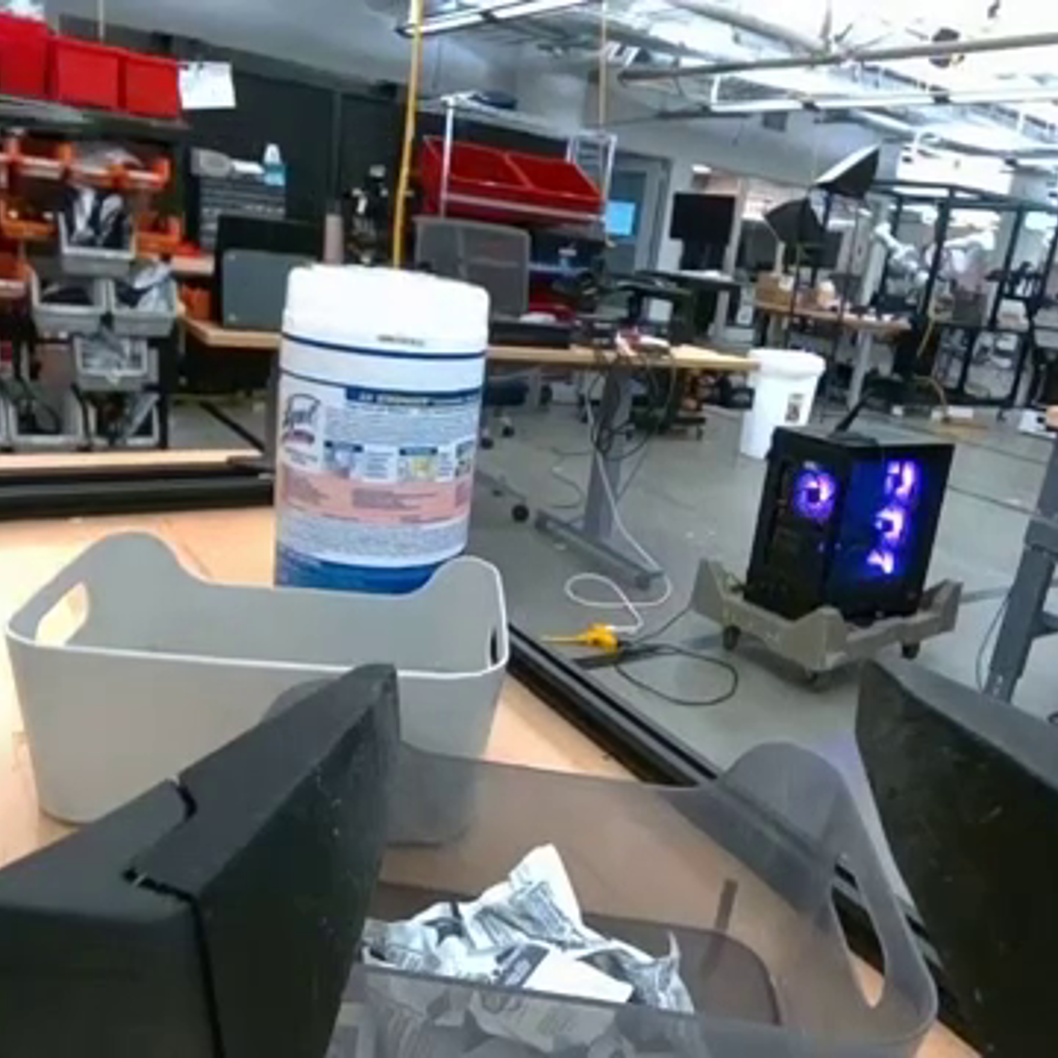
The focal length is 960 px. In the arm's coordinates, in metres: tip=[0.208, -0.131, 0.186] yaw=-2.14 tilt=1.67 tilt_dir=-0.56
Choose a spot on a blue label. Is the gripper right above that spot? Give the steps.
Blue label: pixel (374, 427)
Going straight down, the gripper lands: below the image
Error right in the image ≈ -0.087 m
Error up in the image ≈ 0.386 m
Image right, in the arm's axes = (cos(yaw), sin(yaw)) = (cos(-2.14), sin(-2.14)) = (-0.539, -0.842)
Image up, in the arm's axes = (-sin(yaw), cos(yaw)) = (0.842, -0.539)
Move = error right × image right + error up × image up = -0.087 × (-0.539, -0.842) + 0.386 × (0.842, -0.539) = (0.372, -0.135) m
Target = tip + move = (0.208, -0.131) + (0.372, -0.135) = (0.580, -0.266) m
Length of the move = √(0.372² + (-0.135)²) = 0.396 m
Lined up (within 0.02 m)? 0.396 ≥ 0.02, so no
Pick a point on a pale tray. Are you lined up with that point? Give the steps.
Pale tray: pixel (251, 692)
Going straight down, the gripper lands: below the image
Error right in the image ≈ -0.106 m
Error up in the image ≈ 0.243 m
Image right, in the arm's axes = (cos(yaw), sin(yaw)) = (cos(-2.14), sin(-2.14)) = (-0.539, -0.842)
Image up, in the arm's axes = (-sin(yaw), cos(yaw)) = (0.842, -0.539)
Move = error right × image right + error up × image up = -0.106 × (-0.539, -0.842) + 0.243 × (0.842, -0.539) = (0.262, -0.042) m
Target = tip + move = (0.208, -0.131) + (0.262, -0.042) = (0.470, -0.173) m
Length of the move = √(0.262² + (-0.042)²) = 0.265 m
Lined up (within 0.02 m)? 0.265 ≥ 0.02, so no
